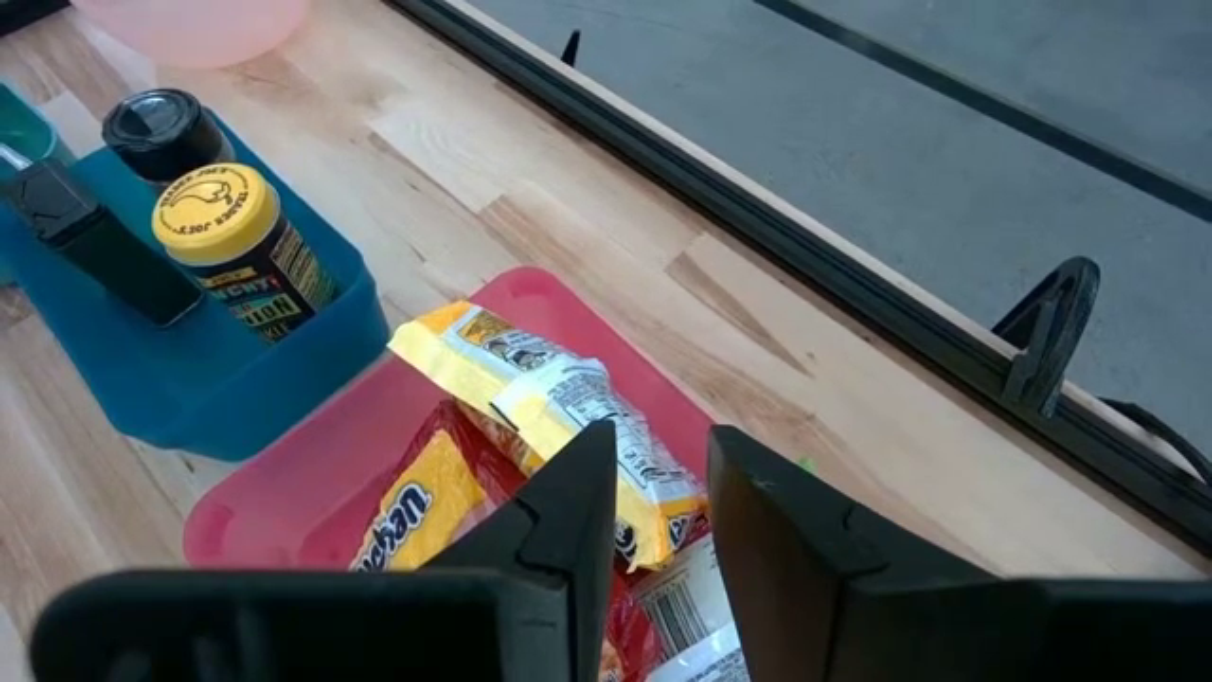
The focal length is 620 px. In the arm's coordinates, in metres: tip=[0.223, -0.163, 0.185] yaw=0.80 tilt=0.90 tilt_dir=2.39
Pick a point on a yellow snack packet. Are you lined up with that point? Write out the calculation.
Yellow snack packet: at (536, 387)
Going straight down, the gripper lands at: (651, 556)
Gap right in the picture ≈ -0.036 m
Gap up in the picture ≈ 0.051 m
Picture right, in the arm's axes = (cos(yaw), sin(yaw)) = (cos(0.80), sin(0.80)) = (0.697, 0.717)
Picture up, in the arm's axes = (-sin(yaw), cos(yaw)) = (-0.717, 0.697)
Move = gap right * picture right + gap up * picture up = -0.036 * (0.697, 0.717) + 0.051 * (-0.717, 0.697) = (-0.062, 0.010) m
New position = tip + move = (0.223, -0.163) + (-0.062, 0.010) = (0.161, -0.153) m
Distance to move = sqrt((-0.062)^2 + 0.010^2) = 0.063 m
Lined up (within 0.02 m)? 0.063 >= 0.02, so no
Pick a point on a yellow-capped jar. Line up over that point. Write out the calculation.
Yellow-capped jar: at (224, 230)
Going straight down, the gripper lands at: (651, 556)
Gap right in the picture ≈ -0.171 m
Gap up in the picture ≈ 0.128 m
Picture right, in the arm's axes = (cos(yaw), sin(yaw)) = (cos(0.80), sin(0.80)) = (0.697, 0.717)
Picture up, in the arm's axes = (-sin(yaw), cos(yaw)) = (-0.717, 0.697)
Move = gap right * picture right + gap up * picture up = -0.171 * (0.697, 0.717) + 0.128 * (-0.717, 0.697) = (-0.211, -0.033) m
New position = tip + move = (0.223, -0.163) + (-0.211, -0.033) = (0.012, -0.196) m
Distance to move = sqrt((-0.211)^2 + (-0.033)^2) = 0.214 m
Lined up to begin with (within 0.02 m)? 0.214 >= 0.02, so no
